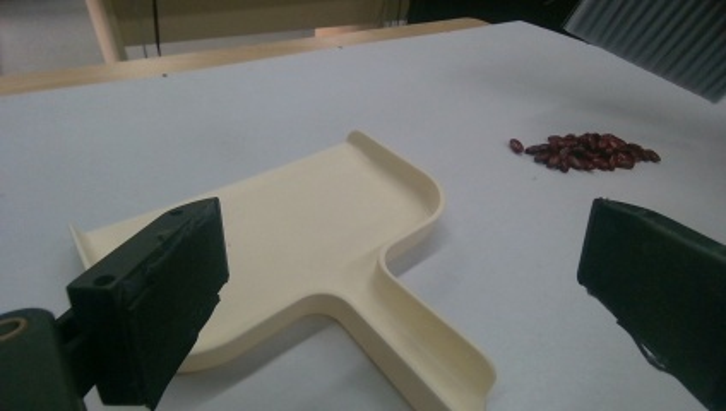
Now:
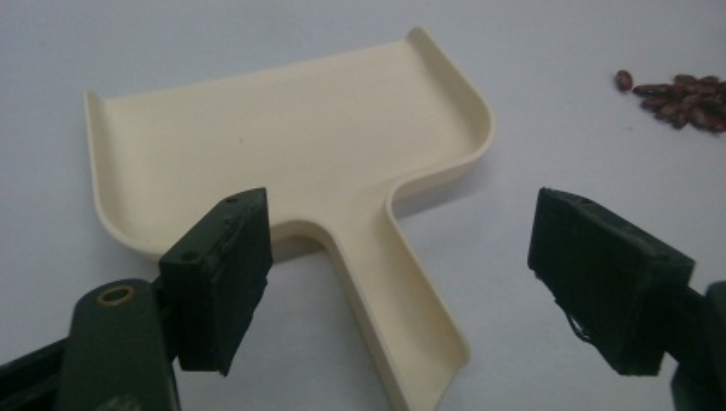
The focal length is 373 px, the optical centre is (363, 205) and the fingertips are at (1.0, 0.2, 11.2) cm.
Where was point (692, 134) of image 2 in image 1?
[575, 174]
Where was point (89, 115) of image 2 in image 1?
[83, 243]
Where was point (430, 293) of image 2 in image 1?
[445, 329]
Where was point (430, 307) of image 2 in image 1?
[448, 343]
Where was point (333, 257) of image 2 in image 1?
[345, 326]
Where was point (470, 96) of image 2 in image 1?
[414, 173]
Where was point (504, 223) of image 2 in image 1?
[475, 266]
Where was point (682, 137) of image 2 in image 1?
[570, 178]
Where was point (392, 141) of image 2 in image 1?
[363, 218]
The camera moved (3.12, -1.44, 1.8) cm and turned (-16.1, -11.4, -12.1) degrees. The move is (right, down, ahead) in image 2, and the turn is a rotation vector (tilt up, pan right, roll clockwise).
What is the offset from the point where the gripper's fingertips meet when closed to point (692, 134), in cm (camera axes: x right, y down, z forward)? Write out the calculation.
Same point in image 1: (575, 174)
Lens distortion: small, but the parallax is too slight for a reliable depth
Depth: about 21.2 cm
Right of the camera: about 18.9 cm
Down from the camera: about -4.1 cm
From the fingertips = (right, down, depth) - fingertips = (18.9, -4.1, 21.2) - (1.0, 0.2, 11.2) = (17.9, -4.3, 10.0) cm
Between the fingers? no
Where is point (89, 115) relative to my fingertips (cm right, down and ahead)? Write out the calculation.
Same point in image 1: (83, 243)
Lens distortion: small
Corrected for the turn = (83, 243) rotated by (16.1, 11.4, 12.1) degrees = (188, 92)
Parallax in x = 188 - 89 = 99 px
Pixels from centre = 188 - 363 = -175 px
Depth = (focal length * move right - pixels from centre * move ahead) / parallax = (373 * 3.12 - (-175) * 1.8) / 99 = (1163.76 - (-315)) / 99 = 1478.76 / 99 = 14.9 cm
Right of the camera = (x - centre x) * depth / focal length = (89 - 363) * 14.9 / 373 = -10.9 cm
Down from the camera = (y - centre y) * depth / focal length = (115 - 205) * 14.9 / 373 = -3.6 cm
From the fingertips = (right, down, depth) - fingertips = (-10.9, -3.6, 14.9) - (1.0, 0.2, 11.2) = (-11.9, -3.8, 3.7) cm
Between the fingers? no
